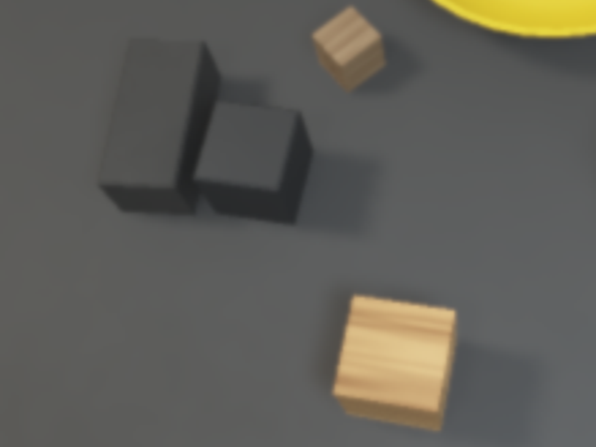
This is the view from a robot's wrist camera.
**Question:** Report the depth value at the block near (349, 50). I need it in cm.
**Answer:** 40.1 cm

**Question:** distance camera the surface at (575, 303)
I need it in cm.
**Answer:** 35.9 cm

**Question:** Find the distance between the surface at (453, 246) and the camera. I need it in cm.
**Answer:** 37.8 cm

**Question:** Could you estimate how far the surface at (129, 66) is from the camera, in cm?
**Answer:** 40.9 cm

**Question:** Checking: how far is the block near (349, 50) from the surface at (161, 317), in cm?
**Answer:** 14.7 cm

